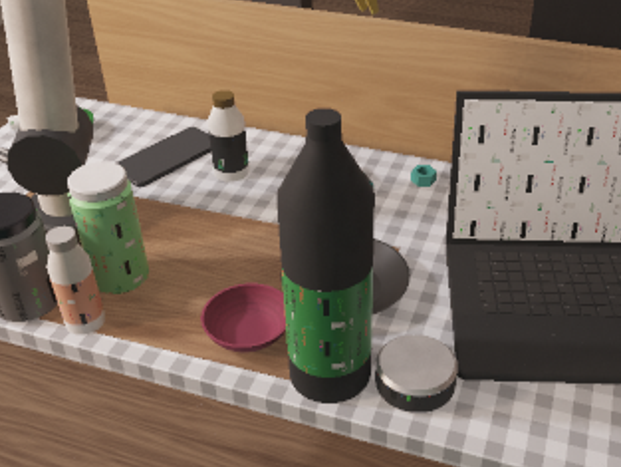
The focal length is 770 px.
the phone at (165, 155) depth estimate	1172 mm
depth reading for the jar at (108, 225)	871 mm
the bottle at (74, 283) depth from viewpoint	842 mm
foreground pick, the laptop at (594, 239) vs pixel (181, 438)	The laptop at (594, 239)
